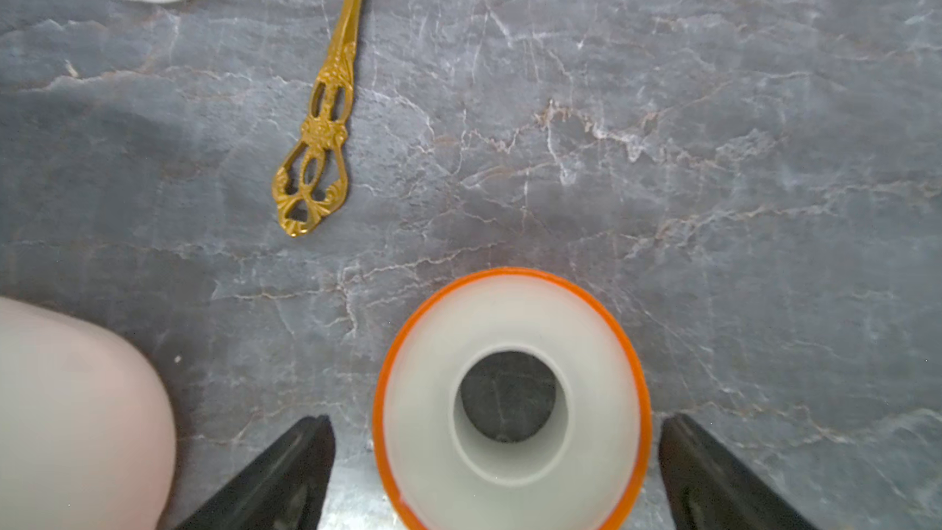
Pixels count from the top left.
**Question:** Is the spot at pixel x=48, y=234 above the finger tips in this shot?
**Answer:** Yes

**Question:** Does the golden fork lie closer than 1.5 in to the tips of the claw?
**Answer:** No

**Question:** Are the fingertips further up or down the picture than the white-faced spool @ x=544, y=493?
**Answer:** Up

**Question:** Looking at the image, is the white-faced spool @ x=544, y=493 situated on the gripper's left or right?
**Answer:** Right

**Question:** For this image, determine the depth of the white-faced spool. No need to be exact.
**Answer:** 4 in

